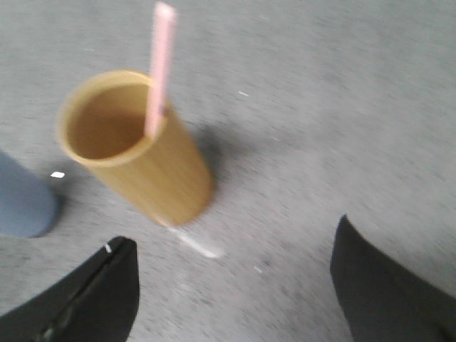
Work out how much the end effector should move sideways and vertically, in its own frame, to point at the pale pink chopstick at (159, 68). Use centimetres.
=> left: 4.2 centimetres and up: 5.0 centimetres
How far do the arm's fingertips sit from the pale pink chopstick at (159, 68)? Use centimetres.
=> 13.2 centimetres
